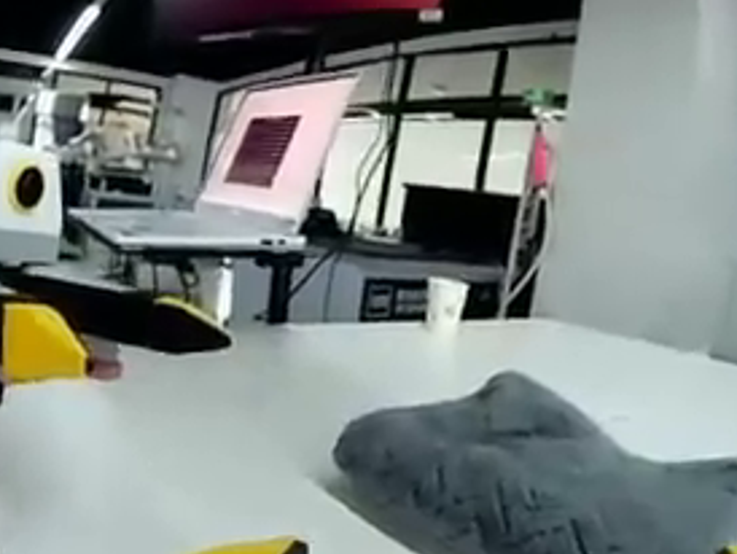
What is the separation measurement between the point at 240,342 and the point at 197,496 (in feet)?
1.292

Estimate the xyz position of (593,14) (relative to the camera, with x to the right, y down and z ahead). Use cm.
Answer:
(116.3, -146.8, 271.1)

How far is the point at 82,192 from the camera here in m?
5.380

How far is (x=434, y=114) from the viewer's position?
4.443 meters

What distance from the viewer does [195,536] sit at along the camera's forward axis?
0.282 metres

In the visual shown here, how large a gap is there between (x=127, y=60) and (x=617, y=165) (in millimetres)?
5640

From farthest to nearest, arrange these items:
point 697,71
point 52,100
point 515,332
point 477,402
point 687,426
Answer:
1. point 52,100
2. point 697,71
3. point 515,332
4. point 687,426
5. point 477,402

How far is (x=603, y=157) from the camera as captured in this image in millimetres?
2660

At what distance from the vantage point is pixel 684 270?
2365 millimetres

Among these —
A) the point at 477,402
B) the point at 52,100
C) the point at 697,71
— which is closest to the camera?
the point at 477,402

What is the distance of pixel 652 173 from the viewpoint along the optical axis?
247.7 centimetres

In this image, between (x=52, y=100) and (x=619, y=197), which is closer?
(x=619, y=197)

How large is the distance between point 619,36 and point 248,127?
8.075ft

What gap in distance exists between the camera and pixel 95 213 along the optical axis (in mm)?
815

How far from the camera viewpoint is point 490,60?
4.050 m

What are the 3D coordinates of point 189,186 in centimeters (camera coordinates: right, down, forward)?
(-186.6, -91.0, 560.5)

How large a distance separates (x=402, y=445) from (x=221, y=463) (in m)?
0.134

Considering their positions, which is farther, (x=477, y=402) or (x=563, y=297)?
(x=563, y=297)

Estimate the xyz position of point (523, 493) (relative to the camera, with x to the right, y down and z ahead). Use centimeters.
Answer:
(7.7, 11.3, 27.1)

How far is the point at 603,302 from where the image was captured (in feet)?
8.665

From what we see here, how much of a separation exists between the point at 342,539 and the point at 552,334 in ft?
2.888

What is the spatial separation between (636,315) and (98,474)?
264.3 cm

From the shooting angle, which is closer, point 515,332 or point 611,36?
point 515,332
